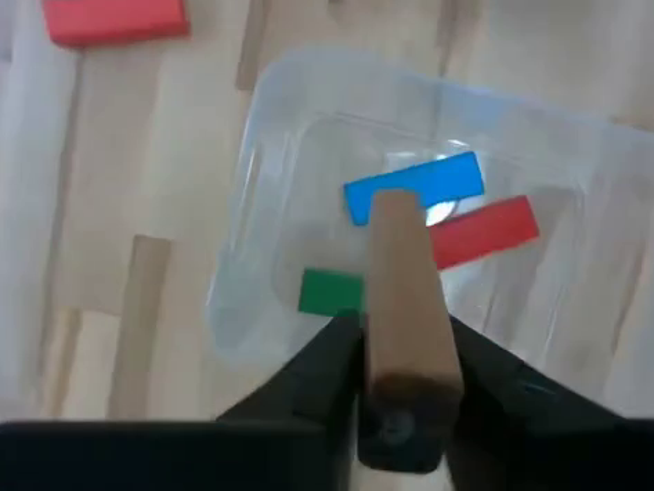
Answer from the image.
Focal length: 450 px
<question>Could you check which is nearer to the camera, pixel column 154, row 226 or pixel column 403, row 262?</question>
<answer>Pixel column 403, row 262.</answer>
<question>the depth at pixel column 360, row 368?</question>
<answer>8.7 cm.</answer>
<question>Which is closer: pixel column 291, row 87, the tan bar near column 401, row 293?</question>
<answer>The tan bar near column 401, row 293.</answer>
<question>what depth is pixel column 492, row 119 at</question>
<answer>26.1 cm.</answer>
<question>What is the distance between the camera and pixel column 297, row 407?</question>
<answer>6.2 cm.</answer>
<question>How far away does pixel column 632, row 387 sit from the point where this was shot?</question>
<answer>27.1 cm.</answer>
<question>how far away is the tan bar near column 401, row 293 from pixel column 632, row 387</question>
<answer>26.9 cm.</answer>
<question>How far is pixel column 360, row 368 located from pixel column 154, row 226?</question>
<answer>22.4 cm.</answer>
